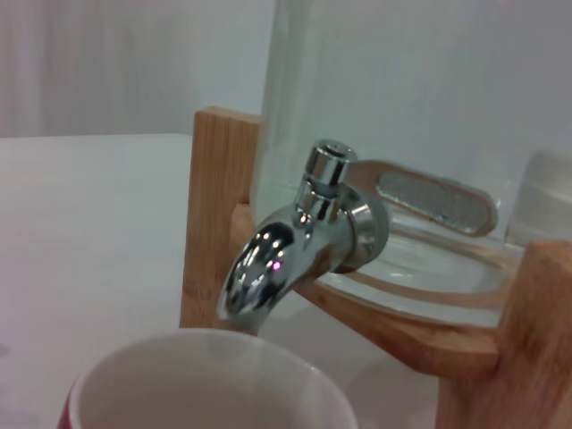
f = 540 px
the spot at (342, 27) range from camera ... 185mm
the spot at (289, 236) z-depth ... 165mm
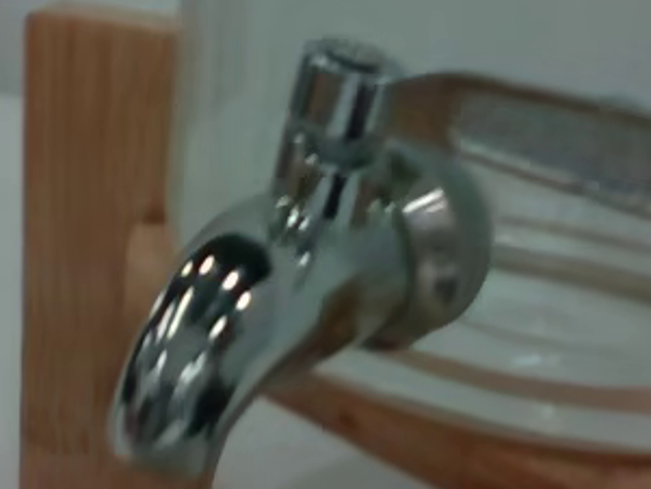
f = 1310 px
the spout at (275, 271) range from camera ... 173mm
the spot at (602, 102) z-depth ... 149mm
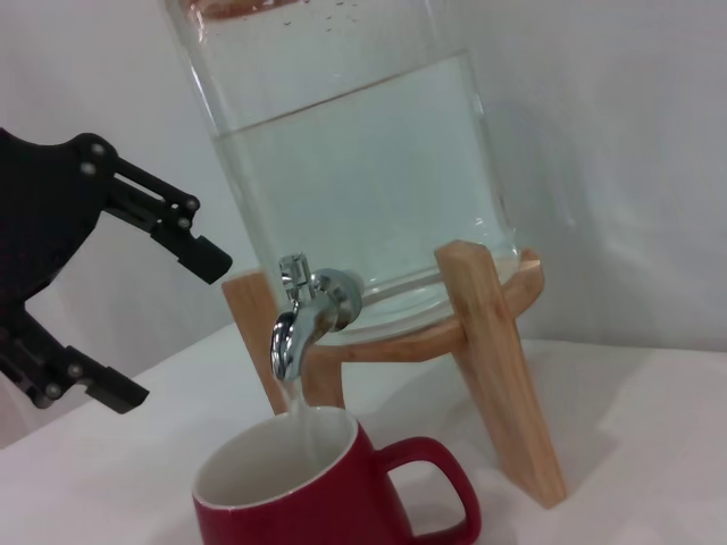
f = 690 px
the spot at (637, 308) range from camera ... 480mm
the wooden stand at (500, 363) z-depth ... 335mm
